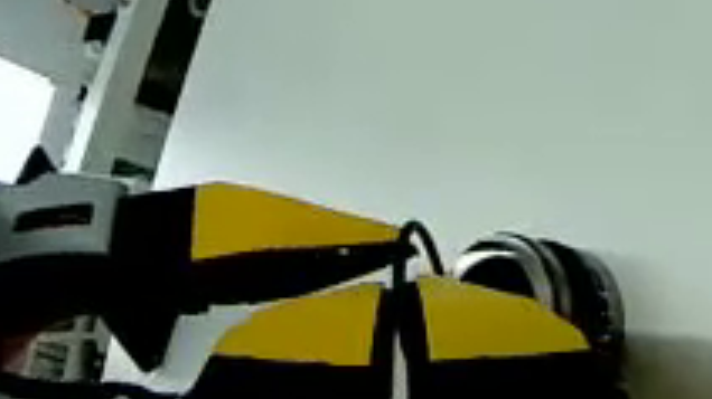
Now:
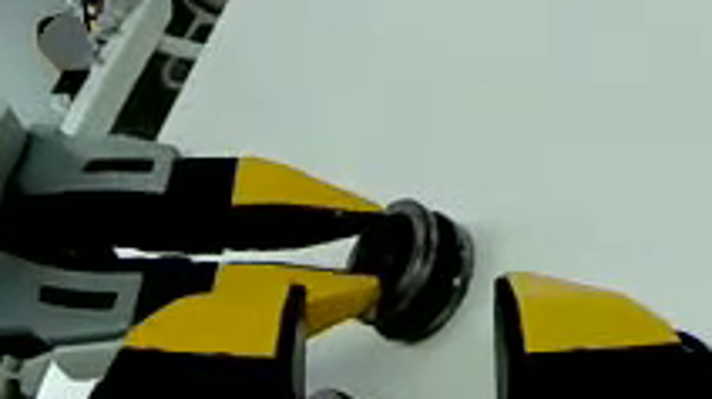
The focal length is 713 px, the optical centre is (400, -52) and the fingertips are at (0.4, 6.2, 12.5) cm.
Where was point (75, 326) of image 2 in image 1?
out of view
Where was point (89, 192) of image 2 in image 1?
[23, 260]
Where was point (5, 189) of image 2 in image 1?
out of view
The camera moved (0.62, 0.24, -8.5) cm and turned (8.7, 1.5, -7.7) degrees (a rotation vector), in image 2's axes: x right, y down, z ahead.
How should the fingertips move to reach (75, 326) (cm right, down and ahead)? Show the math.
Match in image 1: out of view, so can't triangulate
Depth: about 16.5 cm
Right of the camera: about -9.1 cm
Down from the camera: about 10.7 cm
Offset = (right, down, depth) - fingertips = (-9.1, 10.7, 16.5) - (0.4, 6.2, 12.5) = (-9.5, 4.5, 4.0) cm
Between the fingers? no
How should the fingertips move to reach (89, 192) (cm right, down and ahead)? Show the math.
Match in image 1: (23, 260)
Lens distortion: noticeable, but triangulation still works here
Corrected for the turn = (23, 260) rotated by (-8.7, -1.5, 7.7) degrees = (-82, 343)
Shift in x = -82 - 89 = -171 px
Pixels from centre = -82 - 400 = -482 px
Depth = (focal length * move right - pixels from centre * move ahead) / shift = (713 * 0.62 - (-482) * (-8.5)) / (-171) = (442.06 - 4097) / (-171) = -3654.94 / (-171) = 21.4 cm
Right of the camera: about -10.5 cm
Down from the camera: about 8.2 cm
Offset = (right, down, depth) - fingertips = (-10.5, 8.2, 21.4) - (0.4, 6.2, 12.5) = (-10.9, 2.0, 8.9) cm
Between the fingers? no
